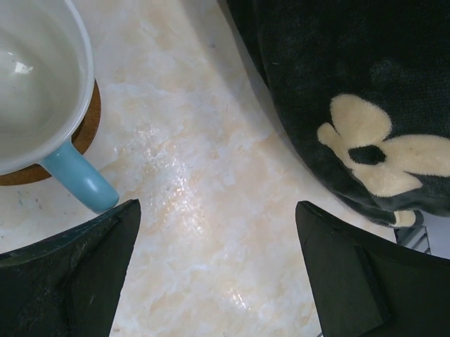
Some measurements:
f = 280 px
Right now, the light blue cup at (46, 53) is 14 cm from the gripper tips.
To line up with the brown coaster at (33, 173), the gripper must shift left.
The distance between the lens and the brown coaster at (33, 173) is 18 cm.
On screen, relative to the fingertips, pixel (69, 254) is lower.
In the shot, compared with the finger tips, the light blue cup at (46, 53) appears higher.
